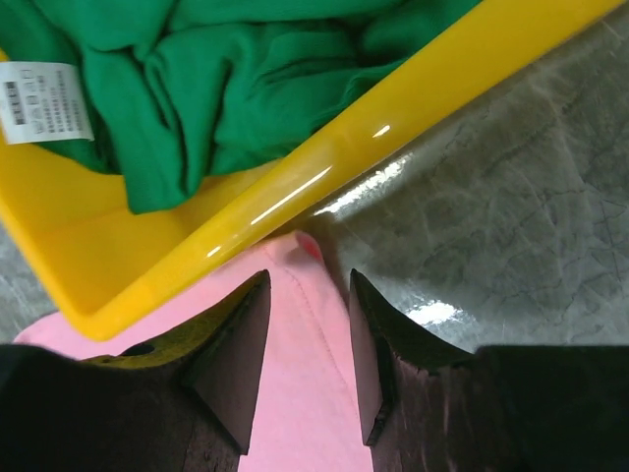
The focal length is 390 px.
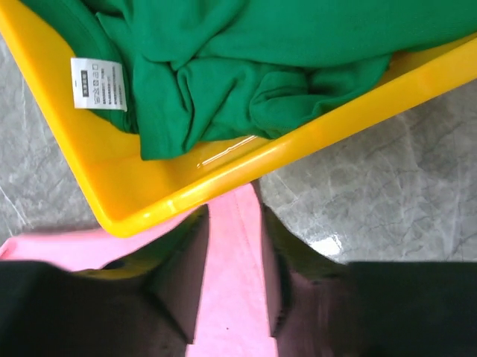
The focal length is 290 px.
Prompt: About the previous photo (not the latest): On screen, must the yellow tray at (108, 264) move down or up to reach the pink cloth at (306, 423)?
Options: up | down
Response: down

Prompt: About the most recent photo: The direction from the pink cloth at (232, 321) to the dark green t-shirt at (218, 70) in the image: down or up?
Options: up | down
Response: up

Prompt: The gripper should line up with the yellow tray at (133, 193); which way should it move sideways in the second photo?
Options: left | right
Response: left

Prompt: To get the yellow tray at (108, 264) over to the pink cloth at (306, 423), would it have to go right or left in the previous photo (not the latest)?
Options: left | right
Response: right

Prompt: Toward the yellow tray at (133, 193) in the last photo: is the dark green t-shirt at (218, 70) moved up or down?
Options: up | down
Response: down

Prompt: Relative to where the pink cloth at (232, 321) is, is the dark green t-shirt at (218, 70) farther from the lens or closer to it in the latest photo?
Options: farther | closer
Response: closer

